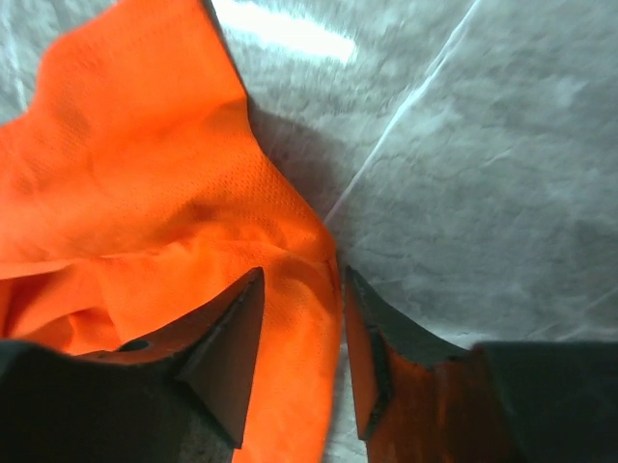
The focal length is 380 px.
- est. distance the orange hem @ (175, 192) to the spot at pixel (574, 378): 131mm
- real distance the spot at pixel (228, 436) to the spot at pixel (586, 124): 132mm
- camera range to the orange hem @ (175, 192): 137mm
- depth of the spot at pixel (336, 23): 120mm
